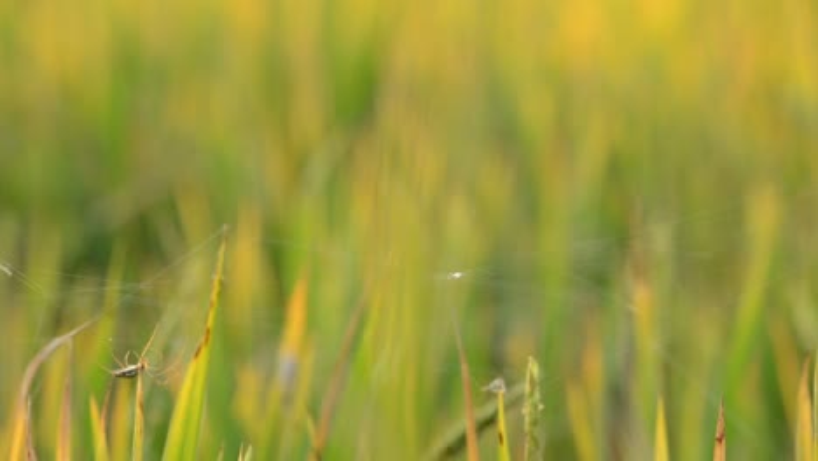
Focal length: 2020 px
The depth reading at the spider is 736 mm.
